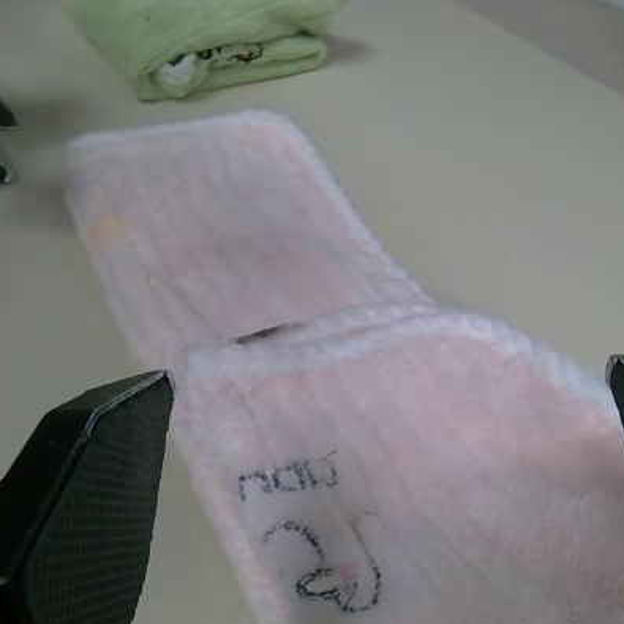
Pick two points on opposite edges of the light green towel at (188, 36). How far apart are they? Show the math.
Physical size ≈ 15.0 cm
Opposite edges: (89, 36), (318, 36)
Size in the image = 318 - 89 = 229 px
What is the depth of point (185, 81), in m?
0.37
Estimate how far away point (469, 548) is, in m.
0.19
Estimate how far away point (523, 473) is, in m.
0.21
